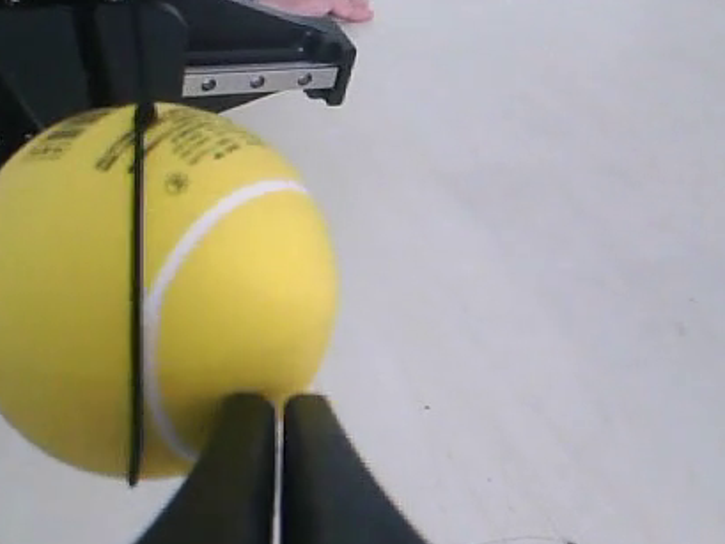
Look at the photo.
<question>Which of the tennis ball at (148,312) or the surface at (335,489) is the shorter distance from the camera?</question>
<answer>the surface at (335,489)</answer>
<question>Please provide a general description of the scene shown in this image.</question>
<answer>A yellow ball appears close to the camera, beside dark gripper parts, against a pale, mostly bare surface. Part of a black mechanism with a metallic strip is visible at the top, and a pink item is partly visible at the upper edge.</answer>
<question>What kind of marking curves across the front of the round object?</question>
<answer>A curved white line runs across its front.</answer>
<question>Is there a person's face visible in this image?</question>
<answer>No, there is no person's face visible in the image.</answer>
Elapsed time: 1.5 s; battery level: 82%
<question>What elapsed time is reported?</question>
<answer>The reported elapsed time is 1.5 s.</answer>
